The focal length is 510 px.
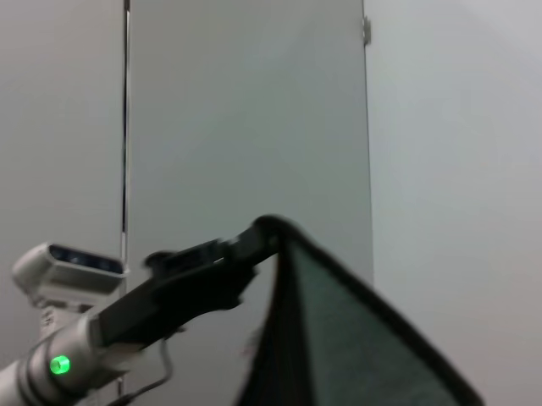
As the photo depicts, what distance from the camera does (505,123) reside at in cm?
66.4

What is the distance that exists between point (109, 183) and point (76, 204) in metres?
0.050

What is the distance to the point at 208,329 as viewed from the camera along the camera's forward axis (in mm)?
704

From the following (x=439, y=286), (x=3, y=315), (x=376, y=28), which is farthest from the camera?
(x=376, y=28)

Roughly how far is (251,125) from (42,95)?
29.2 centimetres

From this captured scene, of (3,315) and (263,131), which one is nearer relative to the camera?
(3,315)

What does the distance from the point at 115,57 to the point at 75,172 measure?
0.177 m

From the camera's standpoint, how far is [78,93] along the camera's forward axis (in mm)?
707

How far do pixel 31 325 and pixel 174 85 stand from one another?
376mm

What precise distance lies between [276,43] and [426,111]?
0.857 ft

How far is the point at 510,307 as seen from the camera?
2.126 feet

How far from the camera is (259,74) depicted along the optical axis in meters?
0.811

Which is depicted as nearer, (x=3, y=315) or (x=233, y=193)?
(x=3, y=315)

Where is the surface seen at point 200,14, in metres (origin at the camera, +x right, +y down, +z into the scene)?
(-0.117, -0.291, 0.790)

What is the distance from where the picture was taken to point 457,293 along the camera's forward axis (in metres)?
0.718

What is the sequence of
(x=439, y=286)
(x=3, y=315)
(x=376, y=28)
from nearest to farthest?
(x=3, y=315) < (x=439, y=286) < (x=376, y=28)

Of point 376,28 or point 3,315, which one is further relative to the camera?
point 376,28

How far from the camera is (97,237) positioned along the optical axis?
2.224ft

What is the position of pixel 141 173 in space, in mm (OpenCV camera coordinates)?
(-187, -43, 713)

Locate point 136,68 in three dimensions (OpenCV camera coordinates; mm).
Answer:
(-201, -195, 740)

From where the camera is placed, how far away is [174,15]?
77.4 centimetres

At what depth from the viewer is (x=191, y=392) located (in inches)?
26.85

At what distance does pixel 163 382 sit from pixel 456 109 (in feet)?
1.795
